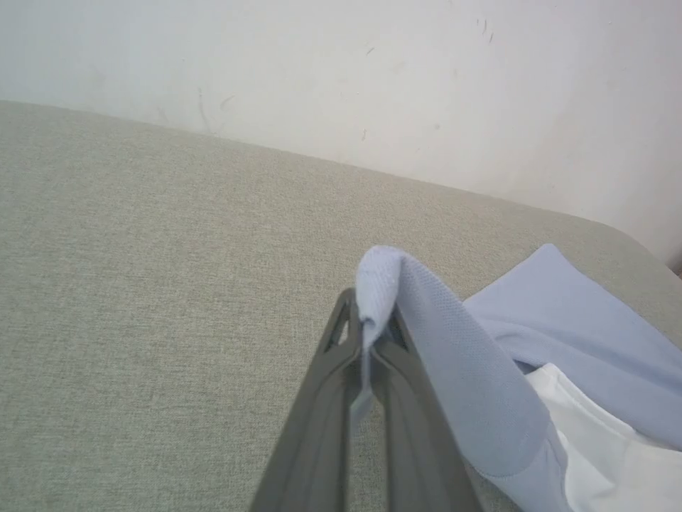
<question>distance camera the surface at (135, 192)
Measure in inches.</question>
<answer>about 12 in</answer>
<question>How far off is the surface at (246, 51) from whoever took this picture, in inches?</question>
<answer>about 21 in</answer>
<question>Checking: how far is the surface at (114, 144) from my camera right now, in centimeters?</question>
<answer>about 37 cm</answer>
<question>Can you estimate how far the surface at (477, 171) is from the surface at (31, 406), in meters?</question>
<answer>about 0.71 m</answer>
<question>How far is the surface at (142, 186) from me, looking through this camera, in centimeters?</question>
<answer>about 32 cm</answer>
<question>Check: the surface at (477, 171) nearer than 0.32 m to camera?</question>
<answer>no</answer>
